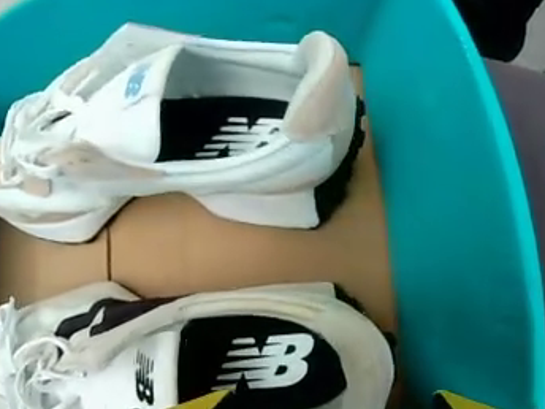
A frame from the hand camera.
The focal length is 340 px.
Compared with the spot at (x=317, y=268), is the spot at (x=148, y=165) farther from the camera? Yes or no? No.
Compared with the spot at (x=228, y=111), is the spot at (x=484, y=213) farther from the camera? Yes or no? No.
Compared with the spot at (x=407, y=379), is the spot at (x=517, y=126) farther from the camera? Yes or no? Yes.
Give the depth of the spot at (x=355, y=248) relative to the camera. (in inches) Its depth is about 9.0in.
